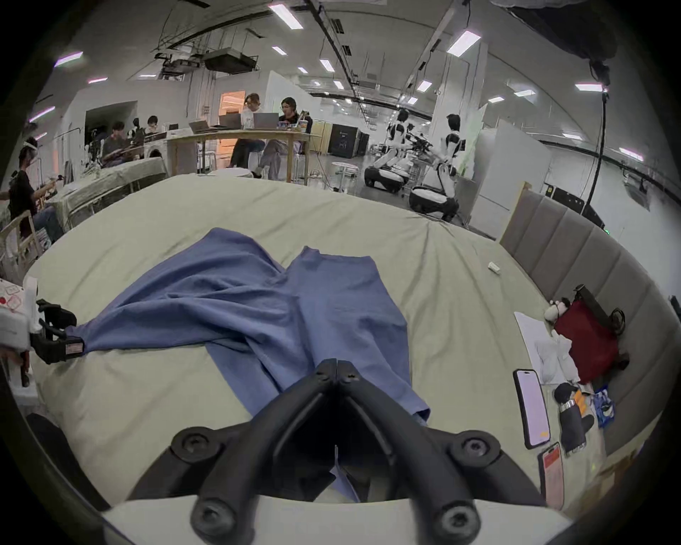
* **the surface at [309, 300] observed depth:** 12.4 in
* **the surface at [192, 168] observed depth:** 80.0 in
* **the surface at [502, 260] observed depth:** 26.3 in
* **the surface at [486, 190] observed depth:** 86.6 in
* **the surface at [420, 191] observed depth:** 99.4 in
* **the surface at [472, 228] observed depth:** 100.5 in
